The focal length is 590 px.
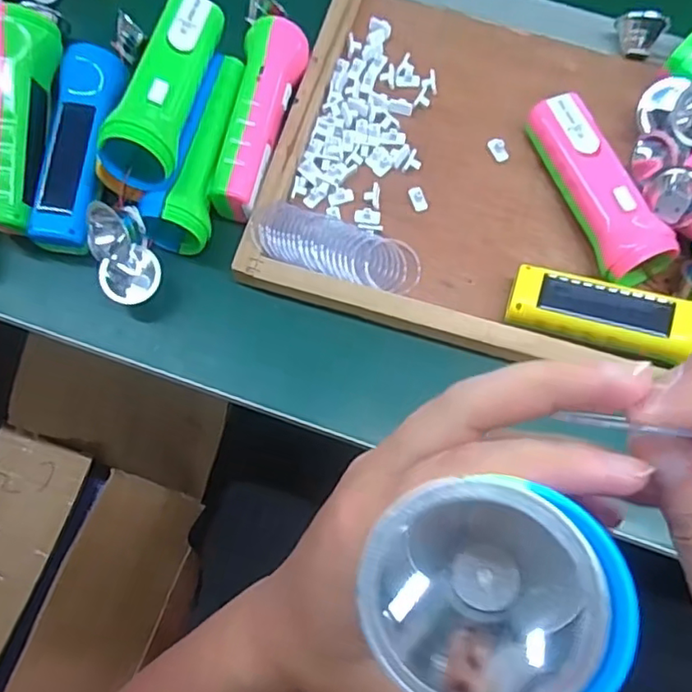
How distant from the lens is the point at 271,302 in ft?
1.512

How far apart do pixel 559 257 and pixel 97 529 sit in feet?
2.029

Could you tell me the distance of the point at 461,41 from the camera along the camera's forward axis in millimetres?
543

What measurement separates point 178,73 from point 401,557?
43.2 cm

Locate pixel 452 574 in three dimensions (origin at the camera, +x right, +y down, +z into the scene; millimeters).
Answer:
(24, 51, 126)

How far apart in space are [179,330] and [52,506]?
0.512 metres

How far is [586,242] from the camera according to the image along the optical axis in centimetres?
46.8

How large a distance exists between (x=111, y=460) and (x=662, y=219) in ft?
2.457

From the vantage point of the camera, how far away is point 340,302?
0.455m

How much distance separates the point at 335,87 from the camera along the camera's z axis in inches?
20.40

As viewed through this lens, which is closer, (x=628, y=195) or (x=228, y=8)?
(x=628, y=195)

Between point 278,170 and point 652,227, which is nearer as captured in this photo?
point 652,227

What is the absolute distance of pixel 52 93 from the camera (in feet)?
1.594

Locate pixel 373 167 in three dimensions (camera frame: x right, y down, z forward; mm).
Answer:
(22, -142, 498)

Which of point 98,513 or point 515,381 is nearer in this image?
point 515,381

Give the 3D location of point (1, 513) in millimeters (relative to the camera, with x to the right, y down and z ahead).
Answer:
(-489, 239, 820)

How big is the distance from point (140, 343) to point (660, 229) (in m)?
0.391

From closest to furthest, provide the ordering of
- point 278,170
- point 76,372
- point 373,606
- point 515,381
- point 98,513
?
point 373,606 → point 515,381 → point 278,170 → point 98,513 → point 76,372

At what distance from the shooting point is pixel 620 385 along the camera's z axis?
0.488 feet

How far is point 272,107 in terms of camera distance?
1.593ft

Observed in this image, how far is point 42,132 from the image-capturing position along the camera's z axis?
479 millimetres

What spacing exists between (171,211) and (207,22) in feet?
0.498

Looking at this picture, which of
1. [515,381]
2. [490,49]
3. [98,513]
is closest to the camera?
[515,381]
